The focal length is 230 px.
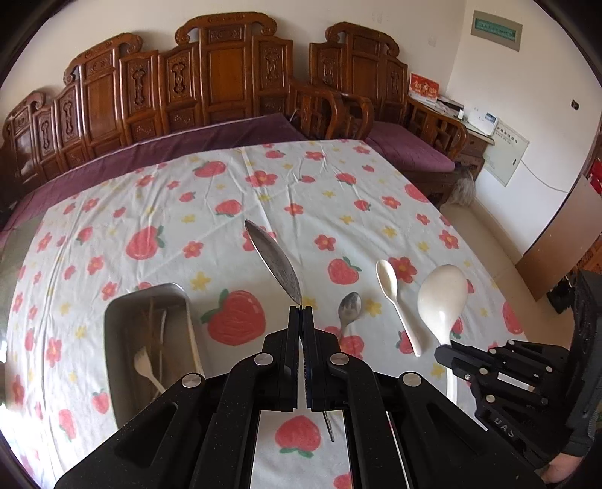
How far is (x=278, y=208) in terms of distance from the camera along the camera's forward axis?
424 mm

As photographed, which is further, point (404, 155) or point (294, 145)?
point (404, 155)

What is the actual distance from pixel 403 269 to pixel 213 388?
14.03 inches

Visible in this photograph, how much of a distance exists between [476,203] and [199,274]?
1.94 meters

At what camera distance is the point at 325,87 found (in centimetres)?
95.3

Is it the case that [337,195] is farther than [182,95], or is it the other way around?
[182,95]

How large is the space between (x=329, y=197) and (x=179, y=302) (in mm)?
343

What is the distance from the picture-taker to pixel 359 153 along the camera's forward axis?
62.3cm

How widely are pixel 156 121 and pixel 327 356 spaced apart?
130.1cm

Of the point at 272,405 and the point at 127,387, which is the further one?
the point at 127,387

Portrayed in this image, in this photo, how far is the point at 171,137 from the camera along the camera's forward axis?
2.854ft

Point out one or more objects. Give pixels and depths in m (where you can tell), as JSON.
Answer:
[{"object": "pale fork", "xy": [145, 367], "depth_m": 0.201}, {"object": "white plastic spoon", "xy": [391, 295], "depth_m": 0.327}, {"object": "large steel spoon", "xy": [272, 260]}, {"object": "small steel spoon", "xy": [348, 307], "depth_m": 0.297}]

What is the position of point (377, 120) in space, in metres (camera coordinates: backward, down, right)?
(-1.251, -0.871, 0.493)

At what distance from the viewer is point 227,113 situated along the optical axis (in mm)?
987

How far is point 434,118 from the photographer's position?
1.03m

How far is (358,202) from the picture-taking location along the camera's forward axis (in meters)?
0.46

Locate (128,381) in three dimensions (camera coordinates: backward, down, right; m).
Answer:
(-0.196, 0.156, -0.214)

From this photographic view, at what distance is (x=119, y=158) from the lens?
758 mm
